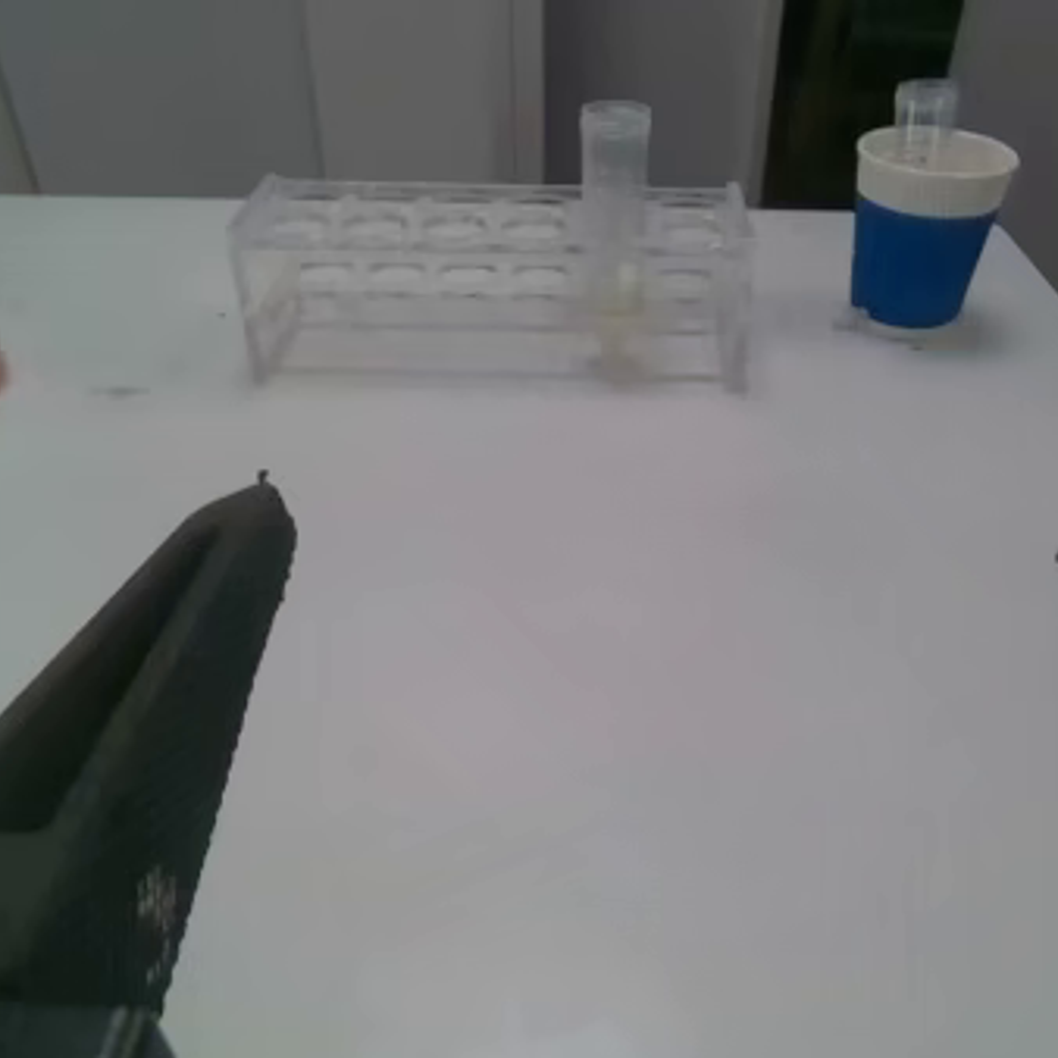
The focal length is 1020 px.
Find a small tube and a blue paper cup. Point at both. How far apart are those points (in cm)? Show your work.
Small tube: pixel (611, 120), depth: about 44.1 cm
Blue paper cup: pixel (924, 205), depth: about 48.7 cm
Offset in the image plane: about 15.3 cm
Depth offset = 48.7 - 44.1 = 4.6 cm
Distance = sqrt(offset in the image plane^2 + depth offset^2) = sqrt(15.3^2 + 4.6^2) = 16.0 cm
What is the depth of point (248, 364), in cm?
50.2
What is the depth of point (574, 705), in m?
0.333
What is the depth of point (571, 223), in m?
0.506
